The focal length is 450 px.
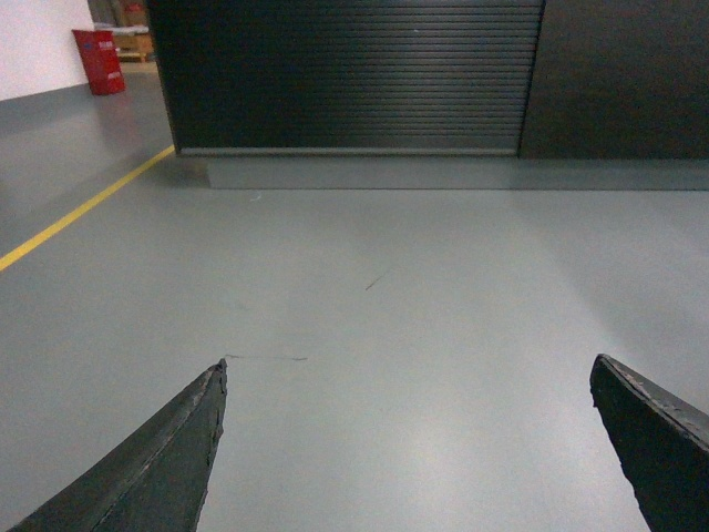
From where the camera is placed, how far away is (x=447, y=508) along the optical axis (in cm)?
68.9

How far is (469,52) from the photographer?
1.523 metres

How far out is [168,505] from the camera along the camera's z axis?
0.077 m

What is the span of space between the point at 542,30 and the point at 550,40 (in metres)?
0.043

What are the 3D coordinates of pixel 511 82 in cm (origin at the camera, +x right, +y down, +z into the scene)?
(51.9, -68.1, 156.4)

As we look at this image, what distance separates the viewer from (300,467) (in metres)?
0.748

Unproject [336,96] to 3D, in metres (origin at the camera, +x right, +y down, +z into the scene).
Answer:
(-0.103, -0.647, 1.608)

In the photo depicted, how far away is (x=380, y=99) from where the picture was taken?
160.8 cm

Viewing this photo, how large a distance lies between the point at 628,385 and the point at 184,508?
0.288 ft

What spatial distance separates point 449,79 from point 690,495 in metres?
1.681

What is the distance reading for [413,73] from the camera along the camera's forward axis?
1.563m

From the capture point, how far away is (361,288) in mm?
1212

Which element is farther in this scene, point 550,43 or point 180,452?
point 550,43

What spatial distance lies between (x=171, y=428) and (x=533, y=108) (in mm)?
1750

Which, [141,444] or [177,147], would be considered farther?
[177,147]

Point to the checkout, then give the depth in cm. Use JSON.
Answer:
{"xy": [350, 72], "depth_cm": 156.7}

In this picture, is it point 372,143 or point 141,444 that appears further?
point 372,143

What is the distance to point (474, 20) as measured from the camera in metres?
1.471
